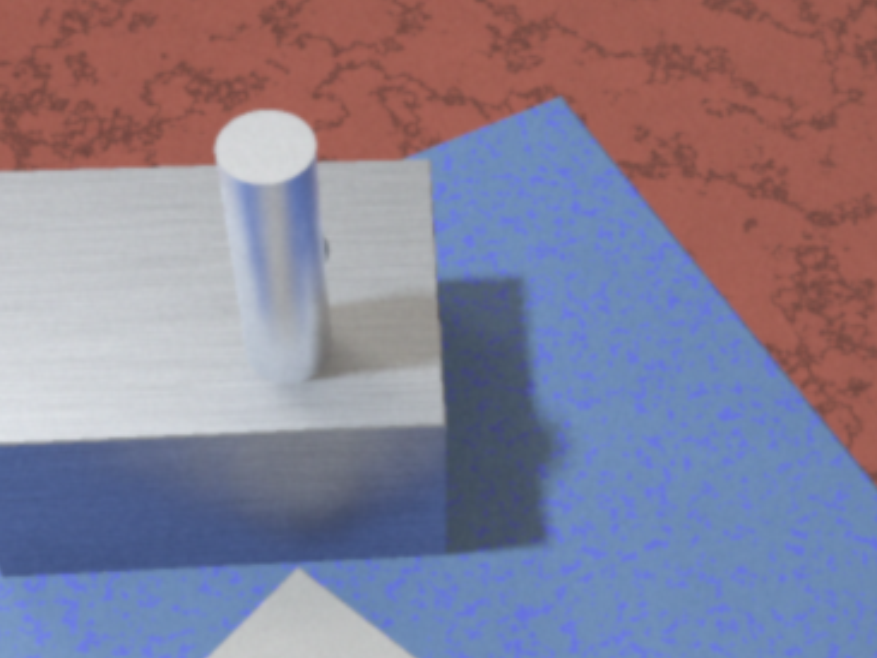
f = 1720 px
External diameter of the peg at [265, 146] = 0.7 inches
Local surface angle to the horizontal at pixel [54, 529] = 90°
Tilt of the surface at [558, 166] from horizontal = 0°
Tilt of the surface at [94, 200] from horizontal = 0°
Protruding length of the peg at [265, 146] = 2.6 inches
